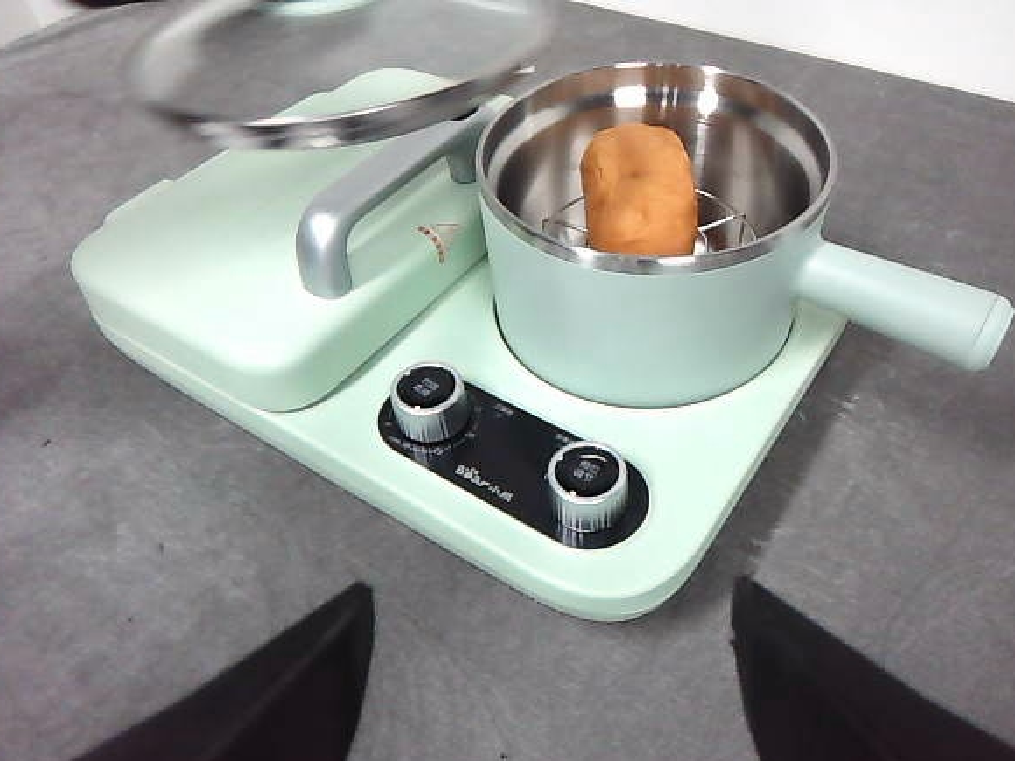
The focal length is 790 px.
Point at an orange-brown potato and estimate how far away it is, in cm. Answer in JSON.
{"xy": [637, 188], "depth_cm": 34.2}
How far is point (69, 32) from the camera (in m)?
0.780
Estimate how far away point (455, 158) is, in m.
0.413
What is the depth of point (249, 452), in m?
0.428
